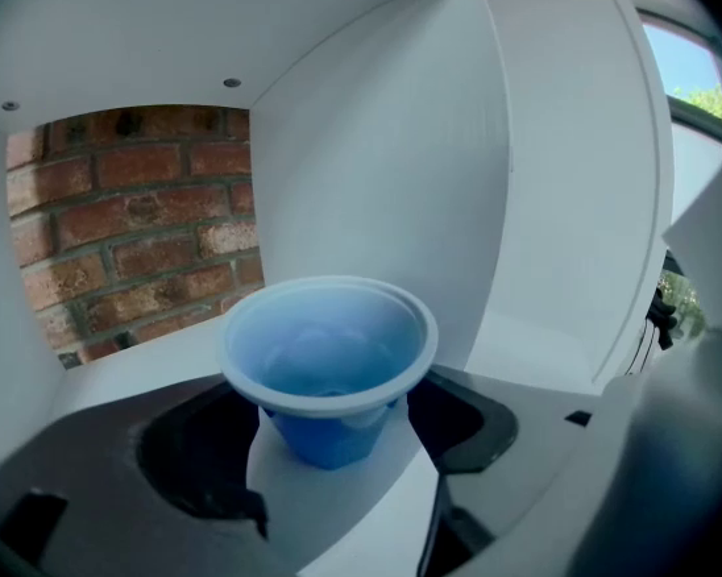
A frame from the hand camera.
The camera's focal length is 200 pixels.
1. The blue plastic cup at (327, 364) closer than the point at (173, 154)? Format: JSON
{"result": true}
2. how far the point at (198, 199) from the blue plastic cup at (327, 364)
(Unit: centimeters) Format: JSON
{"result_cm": 28.1}
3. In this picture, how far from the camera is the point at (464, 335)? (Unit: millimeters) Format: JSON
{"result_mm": 89}
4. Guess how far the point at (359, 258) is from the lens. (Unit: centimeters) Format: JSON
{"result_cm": 11.5}
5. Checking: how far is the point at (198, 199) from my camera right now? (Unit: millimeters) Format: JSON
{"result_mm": 205}
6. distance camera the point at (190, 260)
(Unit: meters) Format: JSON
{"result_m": 0.221}
